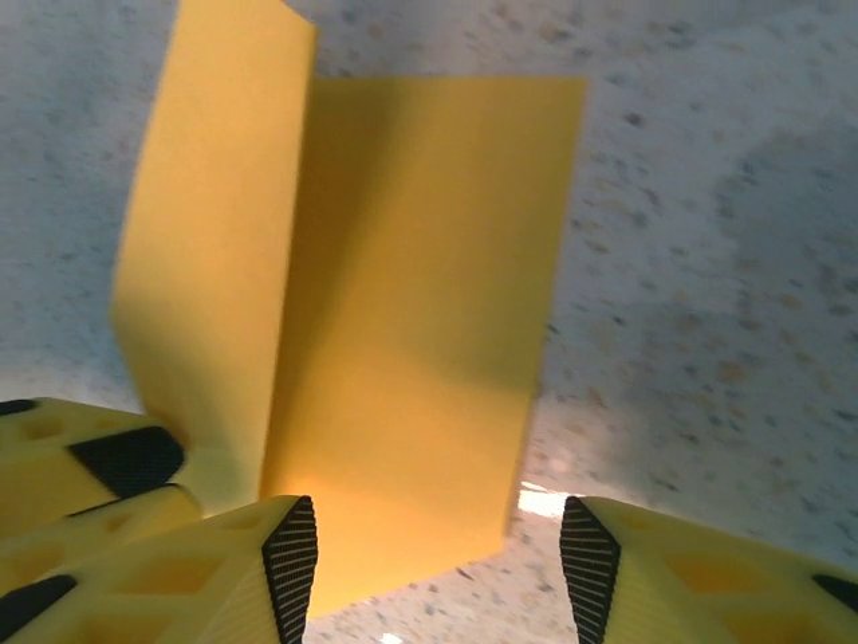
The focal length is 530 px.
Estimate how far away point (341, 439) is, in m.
0.140
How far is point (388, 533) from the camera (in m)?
0.139
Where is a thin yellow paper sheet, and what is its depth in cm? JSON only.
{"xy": [433, 195], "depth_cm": 11.2}
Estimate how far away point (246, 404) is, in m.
0.127
